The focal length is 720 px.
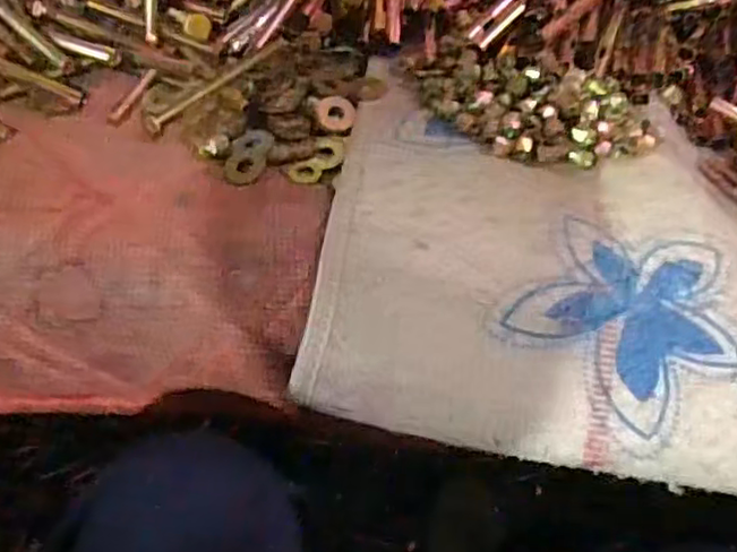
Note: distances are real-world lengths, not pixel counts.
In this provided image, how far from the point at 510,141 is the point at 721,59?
18.5cm

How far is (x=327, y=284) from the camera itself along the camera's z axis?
0.378 m

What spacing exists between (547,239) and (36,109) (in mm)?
315

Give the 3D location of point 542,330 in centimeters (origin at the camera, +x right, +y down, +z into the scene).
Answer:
(8.8, 2.8, 37.5)

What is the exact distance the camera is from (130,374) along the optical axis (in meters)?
0.411

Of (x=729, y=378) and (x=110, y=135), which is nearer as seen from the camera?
(x=729, y=378)

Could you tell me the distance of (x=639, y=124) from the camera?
0.464 metres

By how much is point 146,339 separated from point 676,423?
0.278m

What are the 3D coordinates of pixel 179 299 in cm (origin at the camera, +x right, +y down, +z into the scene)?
(-10.2, 1.2, 38.4)

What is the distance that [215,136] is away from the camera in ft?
1.433

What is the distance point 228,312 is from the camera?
15.18 inches

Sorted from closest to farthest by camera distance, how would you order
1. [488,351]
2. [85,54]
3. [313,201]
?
[488,351] < [313,201] < [85,54]

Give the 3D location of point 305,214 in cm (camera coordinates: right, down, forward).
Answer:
(-3.6, -3.5, 41.1)

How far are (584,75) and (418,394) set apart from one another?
0.818ft

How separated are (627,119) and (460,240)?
155mm

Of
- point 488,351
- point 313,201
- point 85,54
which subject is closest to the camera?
point 488,351

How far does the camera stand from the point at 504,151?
44.7 cm

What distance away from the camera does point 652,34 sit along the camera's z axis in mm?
516

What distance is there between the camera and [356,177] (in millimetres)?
417

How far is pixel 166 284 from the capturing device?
382 millimetres

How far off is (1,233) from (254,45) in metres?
0.204

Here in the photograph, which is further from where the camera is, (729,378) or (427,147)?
(427,147)

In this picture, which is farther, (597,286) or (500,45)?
(500,45)
